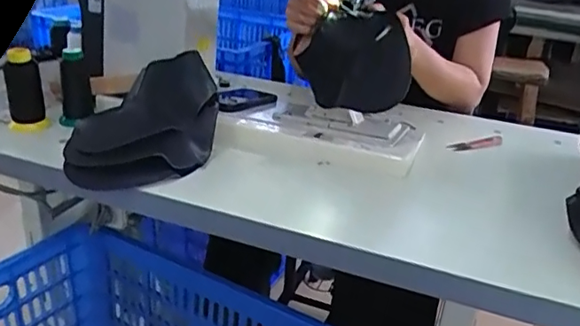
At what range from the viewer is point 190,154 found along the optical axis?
78.1cm

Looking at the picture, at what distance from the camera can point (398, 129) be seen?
0.977 meters

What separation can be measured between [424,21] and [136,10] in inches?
22.41

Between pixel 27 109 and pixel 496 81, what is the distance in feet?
5.462

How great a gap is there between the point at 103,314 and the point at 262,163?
1.391 ft

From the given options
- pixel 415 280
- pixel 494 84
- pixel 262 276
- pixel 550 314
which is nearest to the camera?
pixel 550 314

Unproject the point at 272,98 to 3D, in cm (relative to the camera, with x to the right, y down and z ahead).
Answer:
(-3.4, -12.6, 108.8)

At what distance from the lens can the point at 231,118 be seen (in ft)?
2.816

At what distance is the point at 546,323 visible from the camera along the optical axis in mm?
561

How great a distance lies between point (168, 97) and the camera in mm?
822

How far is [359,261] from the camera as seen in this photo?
62.8 cm

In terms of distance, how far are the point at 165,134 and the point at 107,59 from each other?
300 millimetres

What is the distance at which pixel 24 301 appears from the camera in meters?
0.885

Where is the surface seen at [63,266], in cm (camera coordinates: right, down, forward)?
(-38.4, 17.5, 94.1)

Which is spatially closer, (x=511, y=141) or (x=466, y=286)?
(x=466, y=286)

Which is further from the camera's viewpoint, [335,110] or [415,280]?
[335,110]

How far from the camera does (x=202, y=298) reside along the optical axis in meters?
0.848

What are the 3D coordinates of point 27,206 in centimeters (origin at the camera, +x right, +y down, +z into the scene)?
(-47.0, 7.9, 99.6)

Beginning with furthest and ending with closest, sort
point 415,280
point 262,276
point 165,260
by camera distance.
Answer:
point 262,276 > point 165,260 > point 415,280

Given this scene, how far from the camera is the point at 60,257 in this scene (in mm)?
928

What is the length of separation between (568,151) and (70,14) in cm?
90.4

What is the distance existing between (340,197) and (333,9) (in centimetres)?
31.1

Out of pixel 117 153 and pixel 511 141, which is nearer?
pixel 117 153
